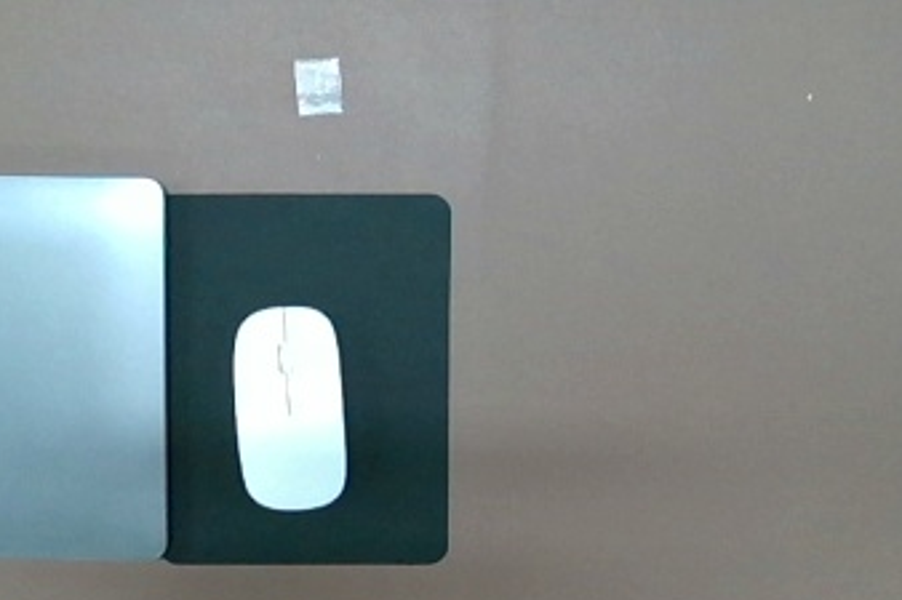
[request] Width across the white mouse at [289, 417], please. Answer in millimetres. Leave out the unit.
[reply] 58
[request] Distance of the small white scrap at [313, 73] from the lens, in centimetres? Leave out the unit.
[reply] 54.8
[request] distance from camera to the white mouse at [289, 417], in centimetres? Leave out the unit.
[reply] 56.6
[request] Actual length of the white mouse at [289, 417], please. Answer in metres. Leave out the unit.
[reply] 0.112
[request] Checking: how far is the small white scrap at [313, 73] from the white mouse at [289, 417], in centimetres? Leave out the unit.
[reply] 18.5
